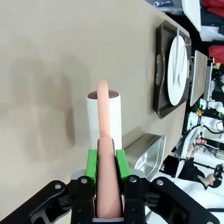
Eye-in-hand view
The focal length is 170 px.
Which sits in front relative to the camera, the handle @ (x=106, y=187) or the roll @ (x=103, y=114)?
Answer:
the handle
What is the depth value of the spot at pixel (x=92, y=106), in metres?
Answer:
0.191 metres
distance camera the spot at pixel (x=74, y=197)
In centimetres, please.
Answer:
9.5 centimetres
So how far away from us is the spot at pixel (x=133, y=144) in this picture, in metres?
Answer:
0.410 metres
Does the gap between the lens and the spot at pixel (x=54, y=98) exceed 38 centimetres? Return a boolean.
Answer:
false
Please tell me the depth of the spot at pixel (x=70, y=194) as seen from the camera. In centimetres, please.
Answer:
10.0 centimetres
